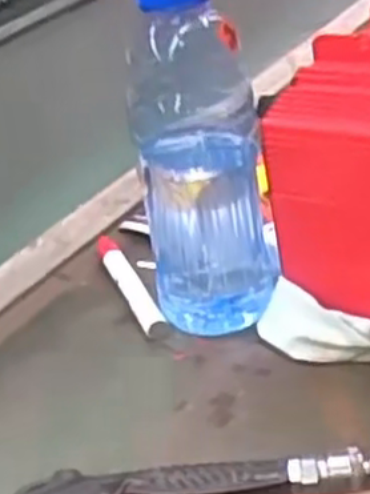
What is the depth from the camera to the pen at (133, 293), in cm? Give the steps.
Opposite edges: (101, 236), (162, 337)
Real size across the view ~ 8.0 cm
Apparent size = sqrt((162 - 101)**2 + (337 - 236)**2) = 118 px
Focal length ~ 950 px
Distance = focal length * real size / apparent size = 950 * 8.0 / 118 = 64.4 cm
